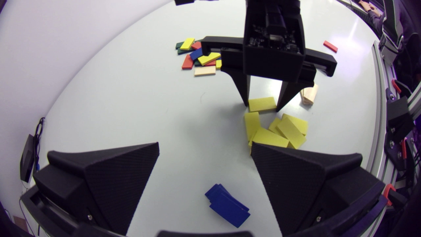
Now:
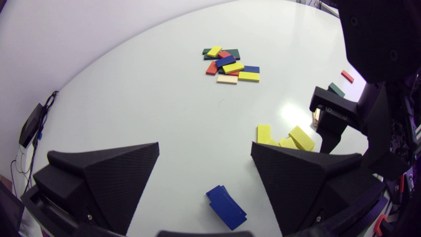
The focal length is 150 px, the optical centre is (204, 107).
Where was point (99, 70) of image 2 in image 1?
[78, 86]
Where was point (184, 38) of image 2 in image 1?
[155, 35]
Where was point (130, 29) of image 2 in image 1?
[101, 37]
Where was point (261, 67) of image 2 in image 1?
hidden
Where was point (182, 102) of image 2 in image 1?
[163, 103]
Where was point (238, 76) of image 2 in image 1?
[215, 65]
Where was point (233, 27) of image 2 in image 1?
[204, 14]
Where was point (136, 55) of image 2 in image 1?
[111, 63]
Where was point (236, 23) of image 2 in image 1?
[207, 10]
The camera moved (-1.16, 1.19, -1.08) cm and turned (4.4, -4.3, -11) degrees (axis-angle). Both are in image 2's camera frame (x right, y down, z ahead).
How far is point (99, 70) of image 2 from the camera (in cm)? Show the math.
Same point in image 1: (78, 86)
Lens distortion: too large to triangulate
Depth by eye ≈ 44.5 cm
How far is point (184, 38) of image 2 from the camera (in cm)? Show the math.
Same point in image 1: (155, 35)
Lens distortion: too large to triangulate
Depth by eye ≈ 44.3 cm
